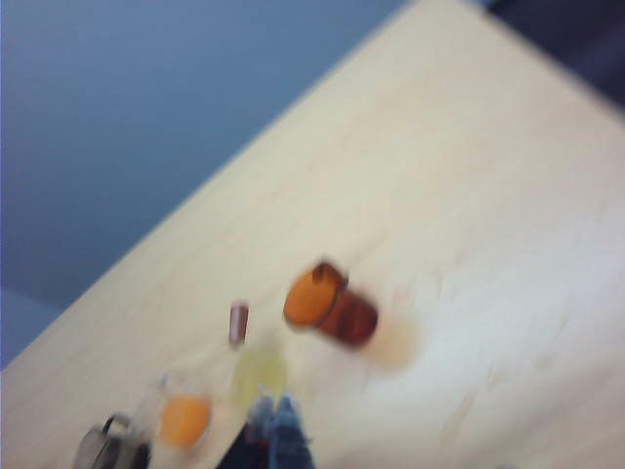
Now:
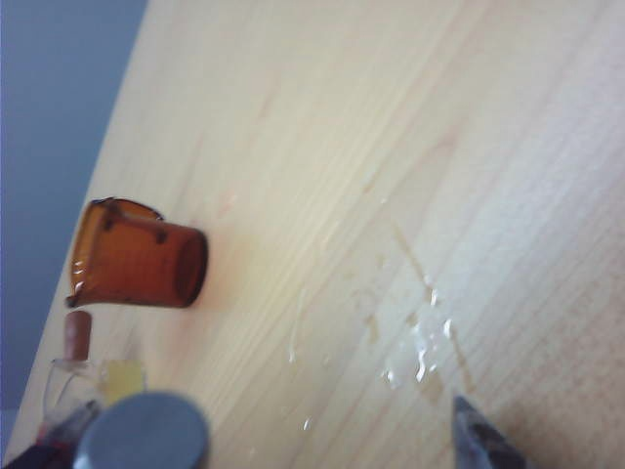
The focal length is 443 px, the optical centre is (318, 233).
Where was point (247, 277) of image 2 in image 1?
[416, 362]
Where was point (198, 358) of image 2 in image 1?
[351, 391]
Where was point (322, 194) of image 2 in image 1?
[501, 350]
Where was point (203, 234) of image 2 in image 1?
[374, 306]
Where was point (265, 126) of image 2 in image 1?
[457, 270]
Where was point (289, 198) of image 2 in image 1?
[470, 334]
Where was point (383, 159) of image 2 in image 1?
[555, 359]
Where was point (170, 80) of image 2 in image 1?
[354, 158]
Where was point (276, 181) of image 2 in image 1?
[460, 315]
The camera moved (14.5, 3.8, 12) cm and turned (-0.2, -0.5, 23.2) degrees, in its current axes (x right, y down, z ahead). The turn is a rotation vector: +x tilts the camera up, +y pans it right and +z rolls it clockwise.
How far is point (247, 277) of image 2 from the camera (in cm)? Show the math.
Match in image 1: (416, 362)
Lens distortion: small
With the camera's turn undone = (416, 362) rotated by (0.2, 0.5, -23.2) degrees = (463, 311)
Shift in x = 463 - 247 = 216 px
Pixels from centre = 463 - 318 = 145 px
Depth = (focal length · move right - pixels from centre · move ahead) / shift = (443 · 14.5 - 145 · 12) / 216 = (6423.5 - 1740) / 216 = 4683.5 / 216 = 21.7 cm
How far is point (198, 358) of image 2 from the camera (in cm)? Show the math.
Match in image 1: (351, 391)
Lens distortion: small
With the camera's turn undone = (351, 391) rotated by (0.2, 0.5, -23.2) degrees = (414, 363)
Shift in x = 414 - 198 = 216 px
Pixels from centre = 414 - 318 = 96 px
Depth = (focal length · move right - pixels from centre · move ahead) / shift = (443 · 14.5 - 96 · 12) / 216 = (6423.5 - 1152) / 216 = 5271.5 / 216 = 24.4 cm
